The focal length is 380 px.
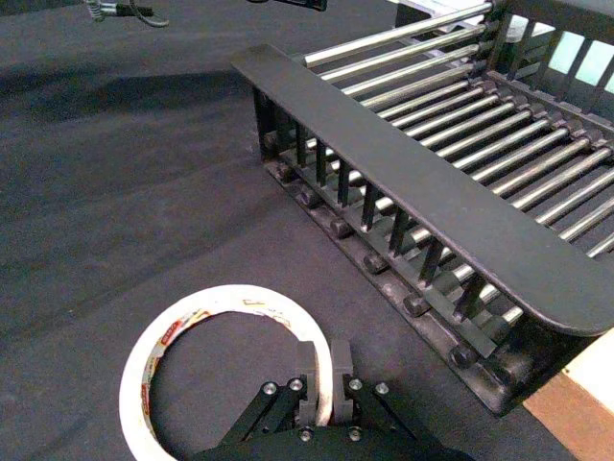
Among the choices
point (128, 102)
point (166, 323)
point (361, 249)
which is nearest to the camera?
point (166, 323)

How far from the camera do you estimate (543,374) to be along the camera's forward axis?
0.132 meters

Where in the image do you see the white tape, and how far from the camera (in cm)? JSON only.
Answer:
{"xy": [193, 327], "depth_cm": 19.6}

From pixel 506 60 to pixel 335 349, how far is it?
316 millimetres

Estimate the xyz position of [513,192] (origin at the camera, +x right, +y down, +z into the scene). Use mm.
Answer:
(139, -30, 255)

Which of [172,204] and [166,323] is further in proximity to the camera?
[172,204]

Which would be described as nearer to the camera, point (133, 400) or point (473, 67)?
point (133, 400)

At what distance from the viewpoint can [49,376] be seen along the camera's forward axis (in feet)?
0.589

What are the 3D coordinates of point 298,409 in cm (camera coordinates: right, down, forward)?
(-0.4, 7.0, 15.2)

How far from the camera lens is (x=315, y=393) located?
6.06 inches

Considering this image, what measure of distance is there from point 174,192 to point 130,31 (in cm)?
36.4

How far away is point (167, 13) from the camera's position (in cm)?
54.3

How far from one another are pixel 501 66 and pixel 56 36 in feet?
1.783

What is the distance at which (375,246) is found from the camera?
0.202 m

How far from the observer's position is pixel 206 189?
271 millimetres

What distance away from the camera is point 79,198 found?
26.9cm

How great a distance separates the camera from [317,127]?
6.44 inches

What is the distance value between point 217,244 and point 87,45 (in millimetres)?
405
